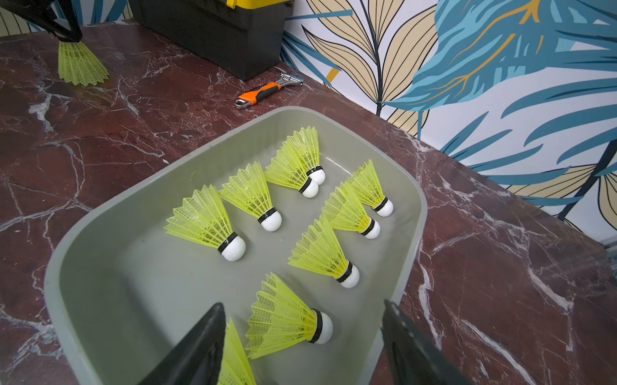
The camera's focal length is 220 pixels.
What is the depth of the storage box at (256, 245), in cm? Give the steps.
Real size ≈ 32.8 cm
Edge pixels: (58, 245), (418, 245)
Size in the image = 418 - 58 = 360 px
Distance from the camera = focal length * real size / size in the image = 220 * 32.8 / 360 = 20.0 cm
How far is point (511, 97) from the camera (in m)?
0.406
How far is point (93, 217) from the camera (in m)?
0.186
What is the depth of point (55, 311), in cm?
14.7
